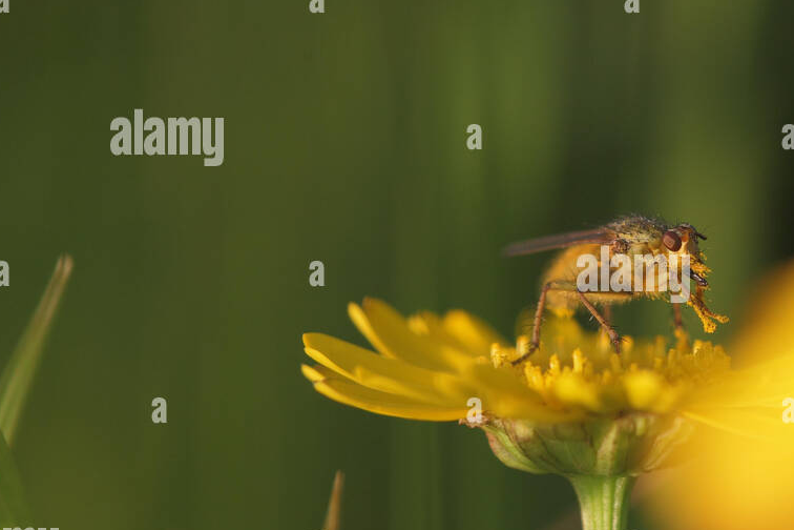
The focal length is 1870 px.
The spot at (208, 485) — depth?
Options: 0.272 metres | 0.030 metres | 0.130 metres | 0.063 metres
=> 0.130 metres
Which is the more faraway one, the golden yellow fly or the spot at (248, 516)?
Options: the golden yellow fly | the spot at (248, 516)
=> the spot at (248, 516)
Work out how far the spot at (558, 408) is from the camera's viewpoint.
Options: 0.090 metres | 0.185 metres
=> 0.090 metres
